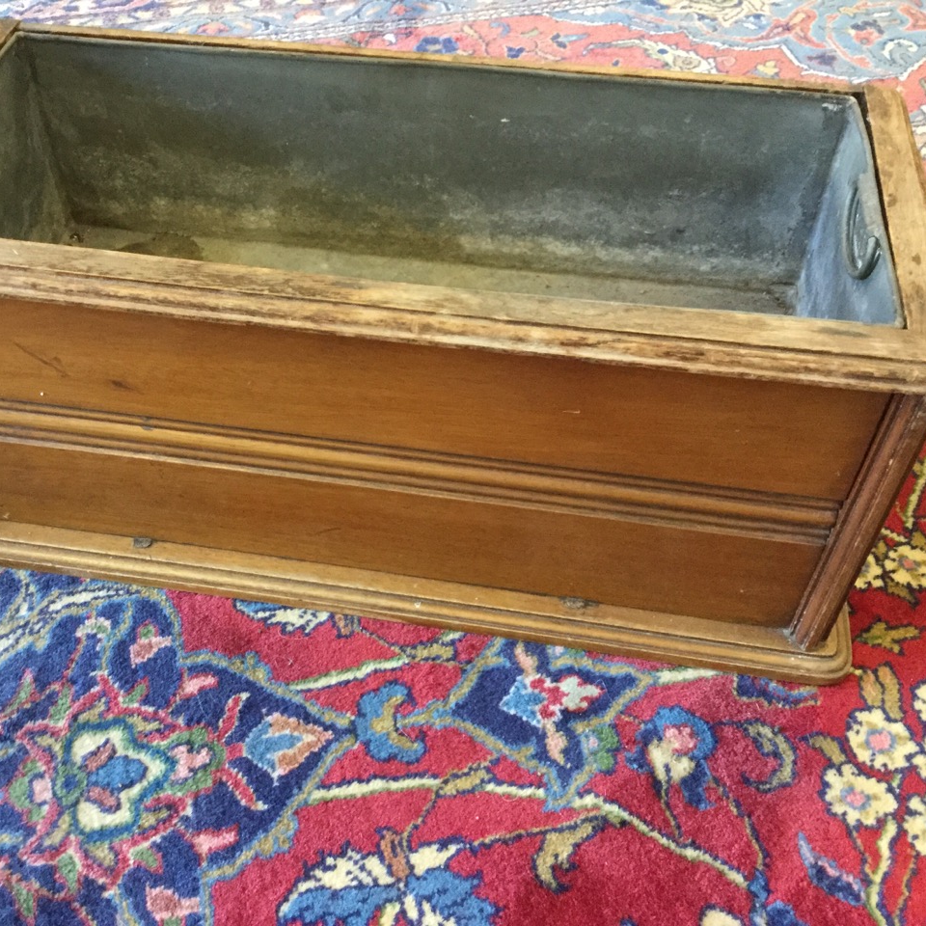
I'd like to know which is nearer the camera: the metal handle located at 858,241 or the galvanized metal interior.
The metal handle is nearer.

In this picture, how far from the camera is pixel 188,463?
Its depth is about 103.1 centimeters.

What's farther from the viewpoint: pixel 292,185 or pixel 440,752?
pixel 292,185

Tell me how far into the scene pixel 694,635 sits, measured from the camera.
Depth: 105.3 centimeters.

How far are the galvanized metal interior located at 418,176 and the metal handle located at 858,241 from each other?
~36.9 centimeters

